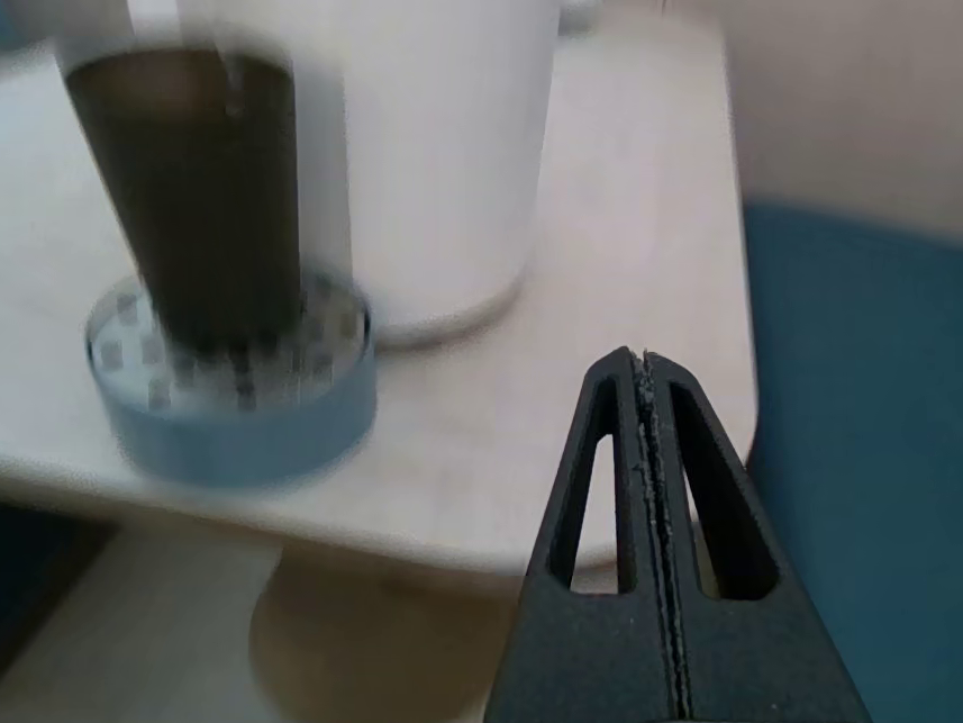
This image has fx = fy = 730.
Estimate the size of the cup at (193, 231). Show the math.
True span: about 12.4 cm
Edges: (176, 46), (204, 349)
Apparent span = sqrt((204 - 176)^2 + (349 - 46)^2) = 304 px
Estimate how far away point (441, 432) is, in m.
0.371
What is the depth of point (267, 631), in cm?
103.0
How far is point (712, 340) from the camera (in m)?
0.472
